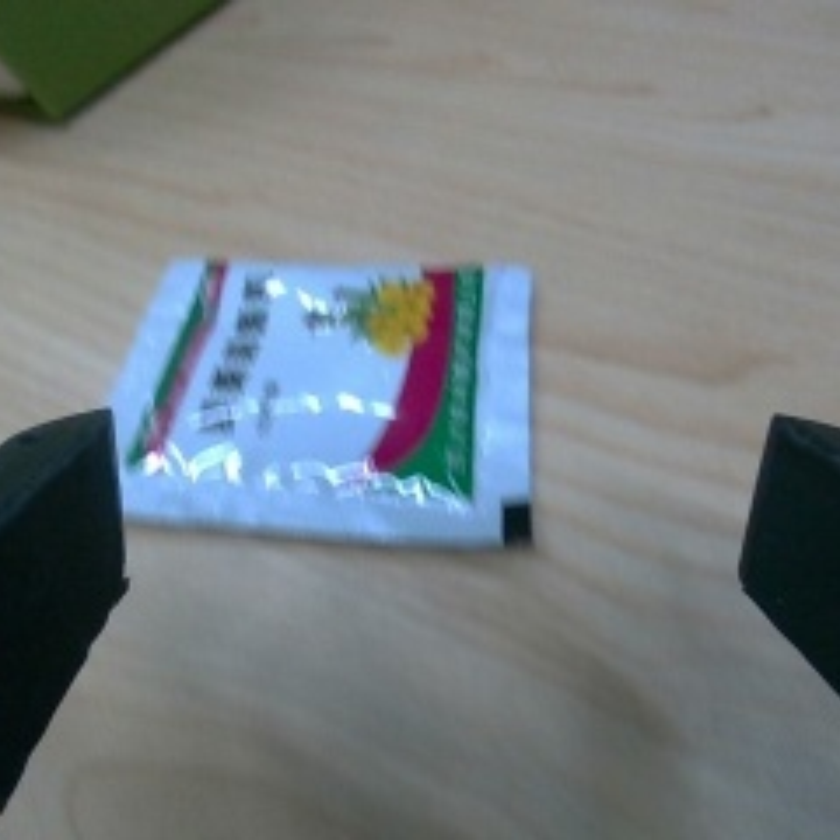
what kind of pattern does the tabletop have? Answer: light wood grain
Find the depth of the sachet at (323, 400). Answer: Close to 14.6 cm.
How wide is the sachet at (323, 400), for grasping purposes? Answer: About 8.3 cm across.
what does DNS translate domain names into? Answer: IP addresses
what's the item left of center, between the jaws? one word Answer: sachet
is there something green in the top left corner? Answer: yes, a green object
